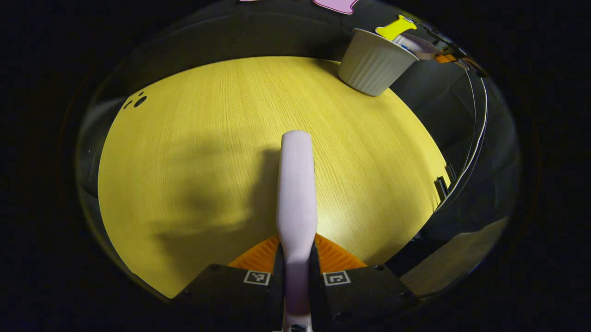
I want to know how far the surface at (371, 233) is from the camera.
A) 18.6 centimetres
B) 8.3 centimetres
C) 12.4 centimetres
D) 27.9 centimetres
A) 18.6 centimetres
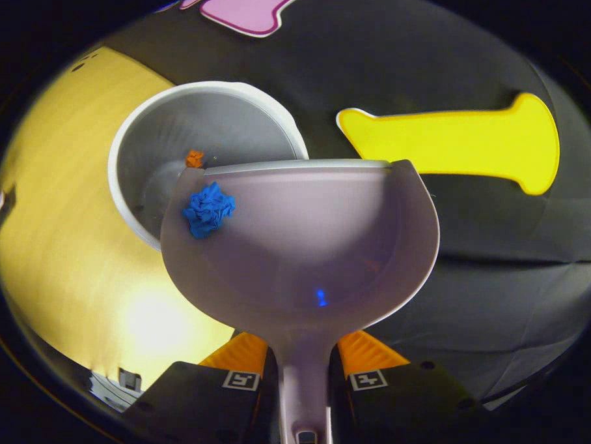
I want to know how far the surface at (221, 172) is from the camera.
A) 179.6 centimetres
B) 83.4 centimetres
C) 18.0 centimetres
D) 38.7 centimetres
C) 18.0 centimetres
